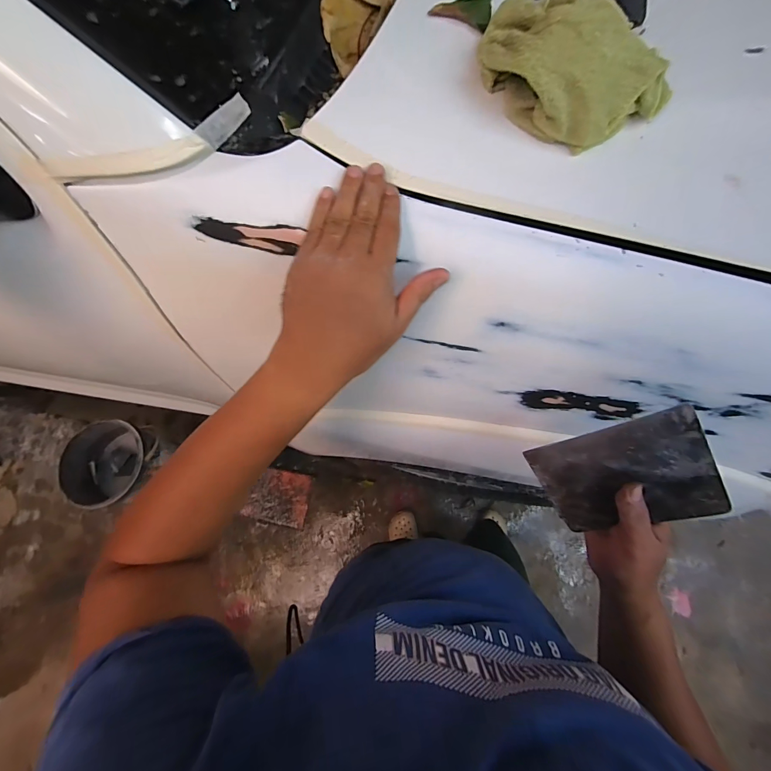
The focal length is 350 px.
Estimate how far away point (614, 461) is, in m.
0.317
